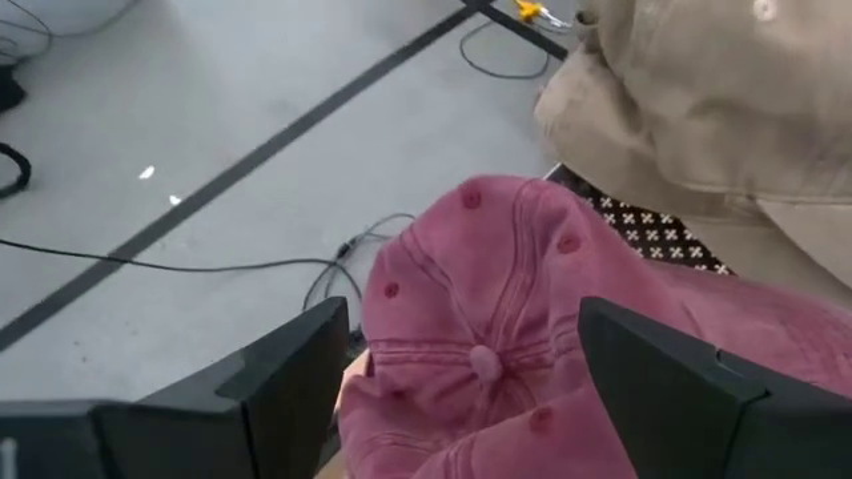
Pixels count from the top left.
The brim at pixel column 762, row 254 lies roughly 0.19 metres from the fingertips.
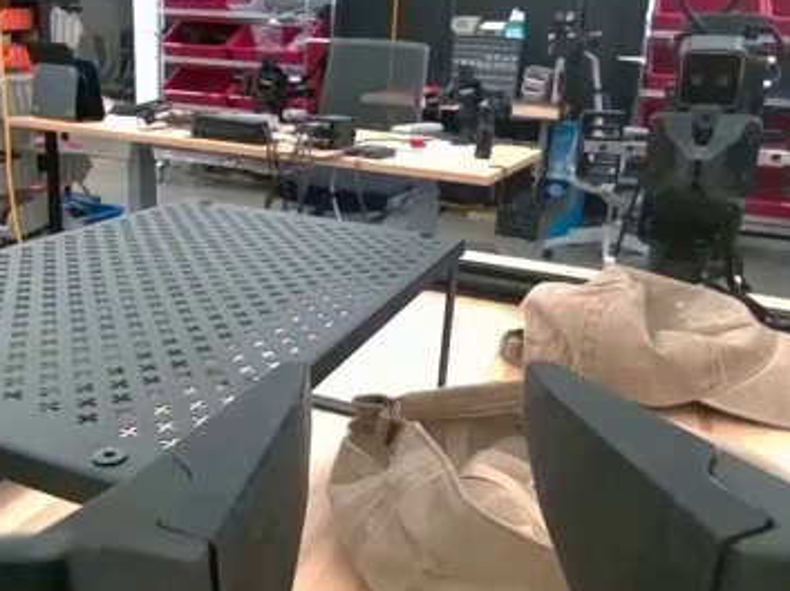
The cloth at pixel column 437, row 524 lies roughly 0.26 metres from the fingertips.
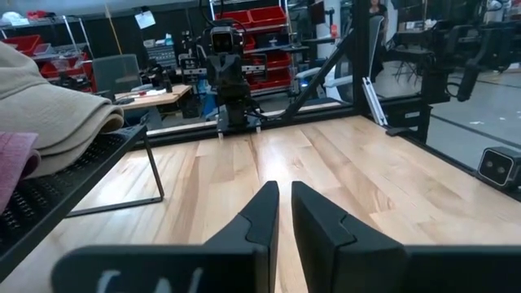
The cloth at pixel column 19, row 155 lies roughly 0.23 metres from the fingertips.
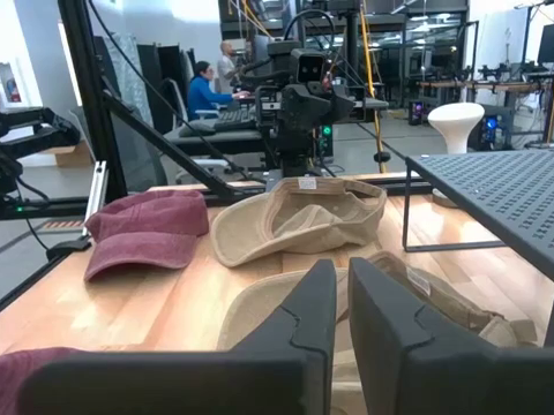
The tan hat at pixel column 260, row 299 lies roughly 0.28 metres from the fingertips.
